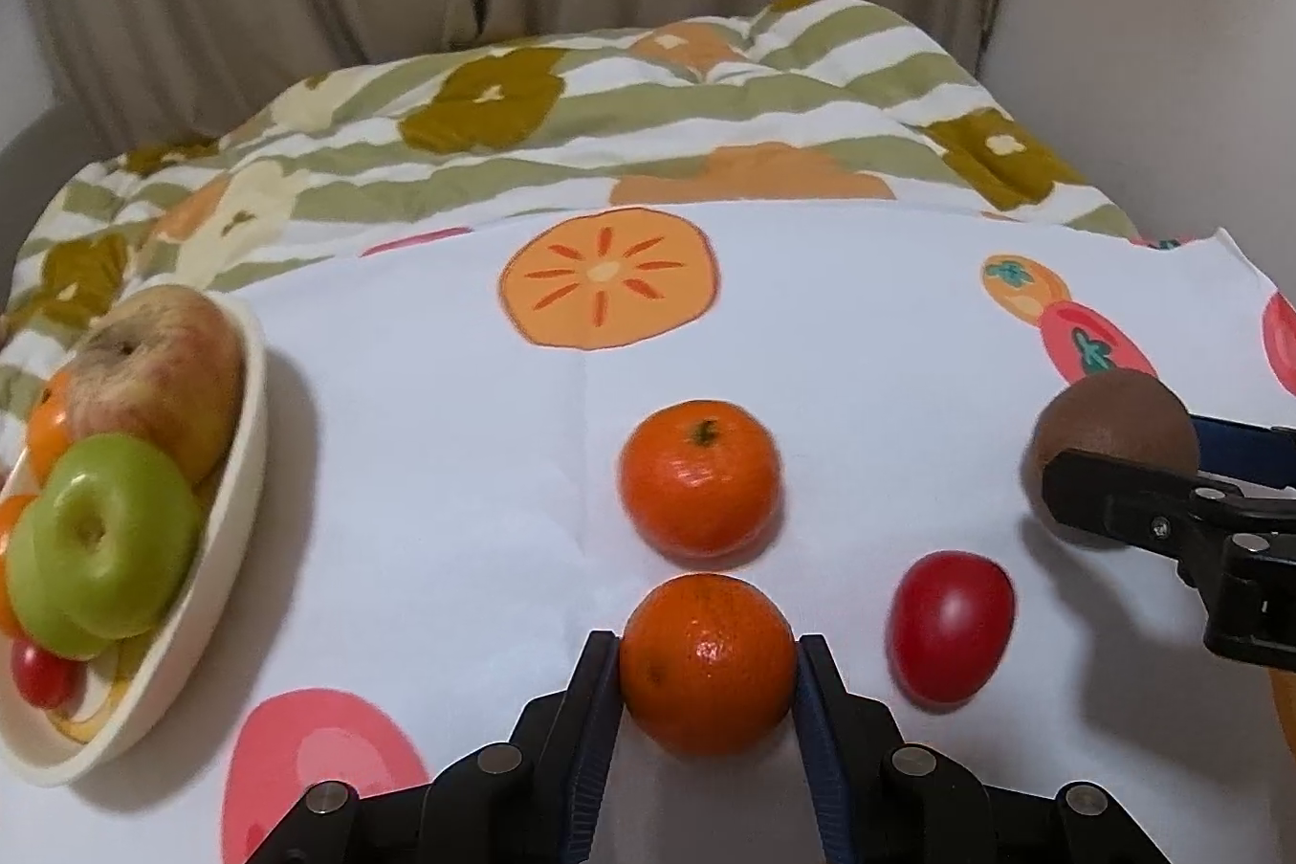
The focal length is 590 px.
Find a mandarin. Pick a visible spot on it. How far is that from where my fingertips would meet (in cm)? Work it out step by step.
Where the fingertips would meet: pixel (707, 653), depth ~ 13.1 cm
Mandarin: pixel (709, 654), depth ~ 10.4 cm
Forward = object depth - fingertip depth = 10.4 - 13.1 = -2.7 cm
Right of the fingertips ~ 0.0 cm
Down from the fingertips ~ -0.7 cm
Total distance = sqrt(forward**2 + right**2 + down**2) = sqrt((-2.7)**2 + 0.0**2 + (-0.7)**2) = 2.8 cm
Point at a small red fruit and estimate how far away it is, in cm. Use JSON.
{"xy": [953, 602], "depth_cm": 11.9}
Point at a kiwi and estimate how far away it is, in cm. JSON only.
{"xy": [1118, 412], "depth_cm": 13.5}
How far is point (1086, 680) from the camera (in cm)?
13.2
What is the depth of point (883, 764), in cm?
7.7
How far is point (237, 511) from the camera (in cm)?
12.2
